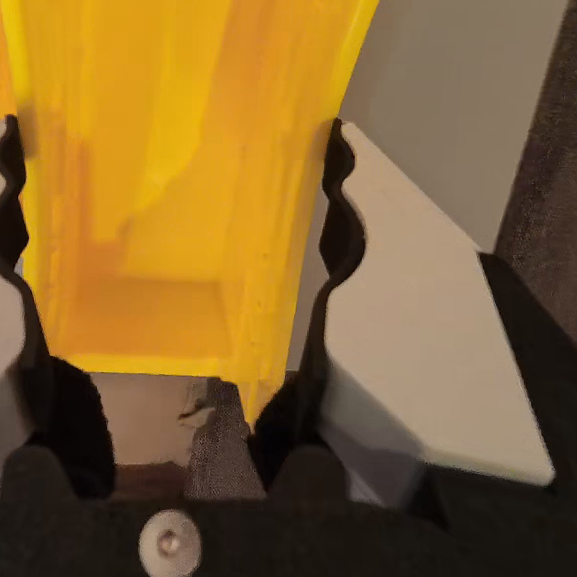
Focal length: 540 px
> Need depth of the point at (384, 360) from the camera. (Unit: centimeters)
That's 7.8 cm.
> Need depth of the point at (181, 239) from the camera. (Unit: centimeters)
That's 28.2 cm.
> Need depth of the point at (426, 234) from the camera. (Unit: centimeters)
That's 9.9 cm.
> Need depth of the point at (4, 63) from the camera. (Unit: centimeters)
That's 27.5 cm.
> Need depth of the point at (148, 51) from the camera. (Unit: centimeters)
That's 22.0 cm.
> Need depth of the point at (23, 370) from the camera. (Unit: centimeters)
That's 6.9 cm.
